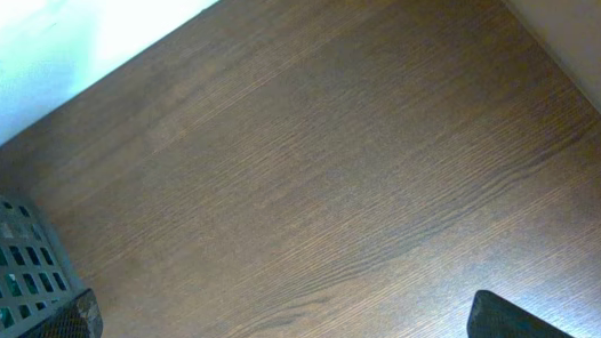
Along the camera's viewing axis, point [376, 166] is 0.45 m out.
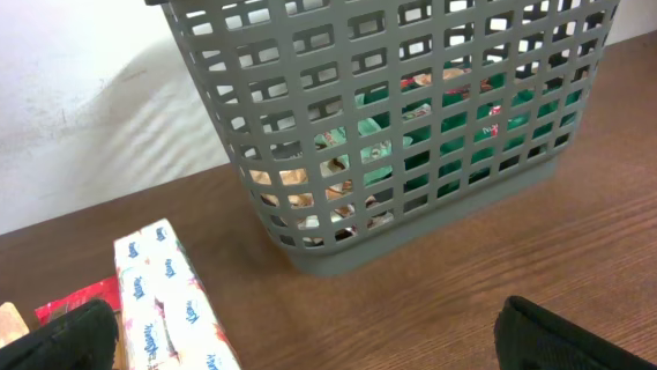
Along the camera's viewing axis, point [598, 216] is 0.36 m out.
